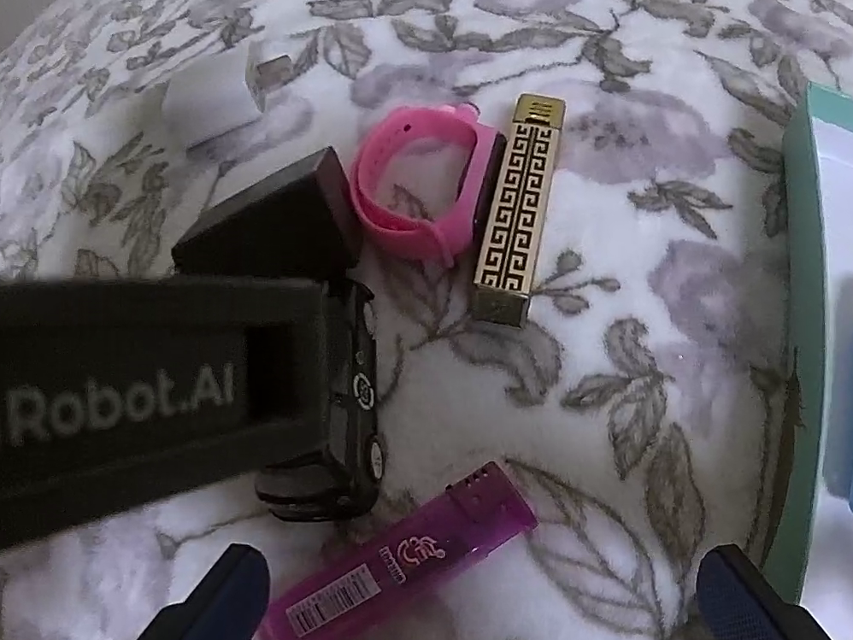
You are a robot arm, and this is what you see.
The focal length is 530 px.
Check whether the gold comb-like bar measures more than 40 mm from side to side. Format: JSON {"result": false}
